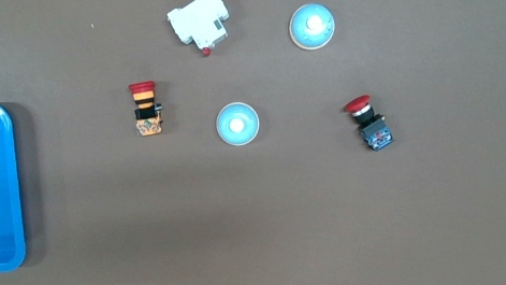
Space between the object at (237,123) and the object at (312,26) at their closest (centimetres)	11.1
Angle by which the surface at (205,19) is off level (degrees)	1
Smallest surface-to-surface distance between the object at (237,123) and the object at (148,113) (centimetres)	8.0
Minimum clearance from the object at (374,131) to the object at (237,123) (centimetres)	12.5
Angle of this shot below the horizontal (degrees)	84
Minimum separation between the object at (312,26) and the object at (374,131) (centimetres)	8.8
